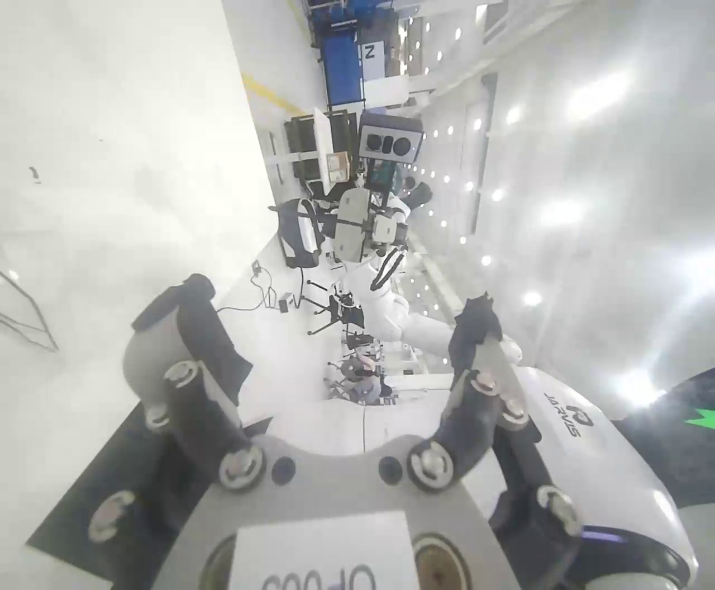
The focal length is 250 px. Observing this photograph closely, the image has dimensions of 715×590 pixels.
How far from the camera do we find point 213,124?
437mm

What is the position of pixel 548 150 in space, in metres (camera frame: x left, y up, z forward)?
(-3.113, 2.164, 3.779)

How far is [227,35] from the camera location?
0.506 meters

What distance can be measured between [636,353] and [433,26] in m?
6.570

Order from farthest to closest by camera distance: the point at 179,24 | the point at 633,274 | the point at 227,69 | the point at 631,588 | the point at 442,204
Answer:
1. the point at 442,204
2. the point at 633,274
3. the point at 227,69
4. the point at 179,24
5. the point at 631,588

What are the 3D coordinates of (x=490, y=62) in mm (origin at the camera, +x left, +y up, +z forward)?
(-2662, 4197, 4527)

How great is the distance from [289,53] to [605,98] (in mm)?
4111

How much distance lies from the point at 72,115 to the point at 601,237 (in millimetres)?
4816

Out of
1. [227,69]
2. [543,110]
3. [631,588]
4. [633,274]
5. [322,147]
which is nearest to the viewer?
[631,588]

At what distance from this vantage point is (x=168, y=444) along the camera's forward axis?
0.217ft

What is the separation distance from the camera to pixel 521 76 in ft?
13.269

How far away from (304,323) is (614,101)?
4.633m

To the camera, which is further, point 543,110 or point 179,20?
point 543,110

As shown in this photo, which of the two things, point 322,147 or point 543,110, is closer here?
point 322,147

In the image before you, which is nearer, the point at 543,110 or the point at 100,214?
the point at 100,214

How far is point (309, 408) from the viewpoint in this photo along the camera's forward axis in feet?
1.750

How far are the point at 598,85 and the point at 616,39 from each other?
16.19 inches

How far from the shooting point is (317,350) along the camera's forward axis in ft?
12.767

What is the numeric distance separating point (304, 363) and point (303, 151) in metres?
2.752

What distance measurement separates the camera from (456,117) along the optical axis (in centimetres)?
554.0

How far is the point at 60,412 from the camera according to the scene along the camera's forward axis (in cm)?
19.4

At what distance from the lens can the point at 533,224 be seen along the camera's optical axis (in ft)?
13.689

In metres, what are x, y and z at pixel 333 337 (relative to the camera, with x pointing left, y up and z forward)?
(0.198, -0.865, 4.866)
